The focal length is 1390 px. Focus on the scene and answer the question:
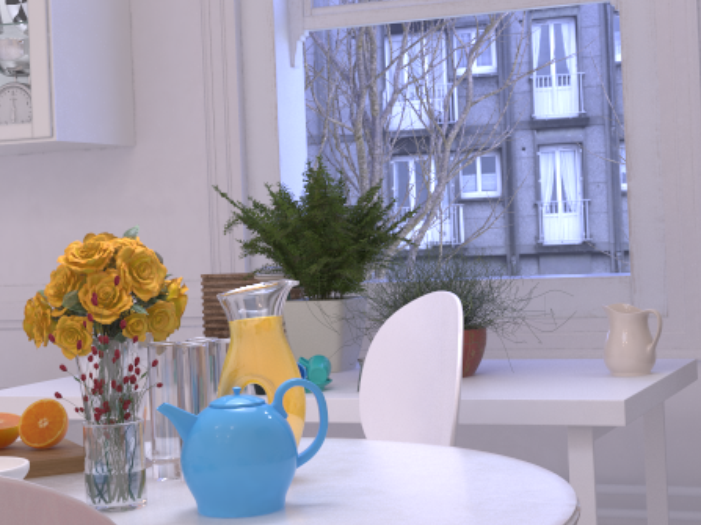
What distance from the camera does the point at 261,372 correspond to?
184cm

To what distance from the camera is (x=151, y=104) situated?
4178mm

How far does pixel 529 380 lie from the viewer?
298 centimetres

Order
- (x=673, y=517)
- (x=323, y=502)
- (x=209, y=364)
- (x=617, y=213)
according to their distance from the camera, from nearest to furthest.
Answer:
(x=323, y=502), (x=209, y=364), (x=673, y=517), (x=617, y=213)

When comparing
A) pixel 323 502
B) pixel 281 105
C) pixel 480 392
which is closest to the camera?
pixel 323 502

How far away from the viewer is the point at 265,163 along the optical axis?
4.07 m

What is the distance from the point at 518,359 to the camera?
3434mm

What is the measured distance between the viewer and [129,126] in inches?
165

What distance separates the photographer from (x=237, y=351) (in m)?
1.85

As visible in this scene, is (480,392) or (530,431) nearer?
(480,392)

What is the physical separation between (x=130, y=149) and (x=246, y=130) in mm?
379

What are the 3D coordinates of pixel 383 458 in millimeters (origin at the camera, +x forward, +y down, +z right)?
(2009, 281, 48)

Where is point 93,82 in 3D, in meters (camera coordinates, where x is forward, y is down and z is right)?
(4.02, -0.52, -0.73)

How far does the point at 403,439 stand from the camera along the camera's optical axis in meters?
2.55

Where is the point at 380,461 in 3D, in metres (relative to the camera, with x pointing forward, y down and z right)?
(1.98, 0.28, 0.04)

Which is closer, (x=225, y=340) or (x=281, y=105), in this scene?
(x=225, y=340)

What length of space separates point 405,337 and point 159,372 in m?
0.73

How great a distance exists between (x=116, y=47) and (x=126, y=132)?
0.82ft

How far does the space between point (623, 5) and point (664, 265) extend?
0.69 metres

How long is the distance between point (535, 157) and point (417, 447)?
204 inches

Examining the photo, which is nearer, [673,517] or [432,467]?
[432,467]

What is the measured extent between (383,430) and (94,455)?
37.2 inches

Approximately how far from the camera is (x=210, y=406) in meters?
1.68
